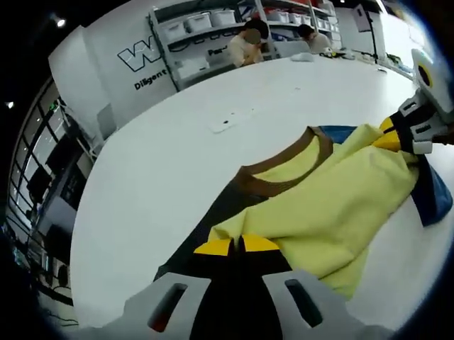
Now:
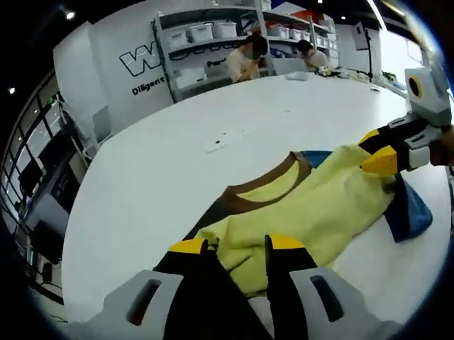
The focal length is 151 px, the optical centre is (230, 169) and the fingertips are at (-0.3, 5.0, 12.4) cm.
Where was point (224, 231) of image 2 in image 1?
[240, 228]
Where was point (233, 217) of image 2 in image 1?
[250, 209]
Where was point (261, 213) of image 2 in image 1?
[283, 199]
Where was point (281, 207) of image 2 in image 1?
[304, 190]
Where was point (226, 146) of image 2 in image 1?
[235, 125]
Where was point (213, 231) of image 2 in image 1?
[226, 229]
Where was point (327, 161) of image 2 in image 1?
[351, 138]
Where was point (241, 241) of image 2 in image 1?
[263, 233]
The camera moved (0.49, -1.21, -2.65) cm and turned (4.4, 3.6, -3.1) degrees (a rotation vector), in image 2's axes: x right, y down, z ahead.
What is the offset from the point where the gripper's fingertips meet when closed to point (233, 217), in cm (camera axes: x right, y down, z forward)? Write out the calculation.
Match in image 1: (250, 209)
Lens distortion: small
With the camera's turn undone = (250, 209) rotated by (-4.4, -3.6, 3.1) degrees = (238, 222)
Disparity in x = 238 - 233 = 5 px, too small to triangulate
Depth by eye ≈ 15.2 cm
Right of the camera ≈ 0.3 cm
Down from the camera ≈ 5.0 cm
From the fingertips = (right, down, depth) - fingertips = (0.3, 5.0, 15.2) - (-0.3, 5.0, 12.4) = (0.6, 0.0, 2.8) cm
Between the fingers? no
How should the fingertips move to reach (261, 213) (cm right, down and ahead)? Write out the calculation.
Match in image 1: (283, 199)
Lens distortion: too large to triangulate
Depth by eye ≈ 14.4 cm
Right of the camera ≈ 3.1 cm
Down from the camera ≈ 4.4 cm
From the fingertips = (right, down, depth) - fingertips = (3.1, 4.4, 14.4) - (-0.3, 5.0, 12.4) = (3.4, -0.6, 2.0) cm
Between the fingers? no
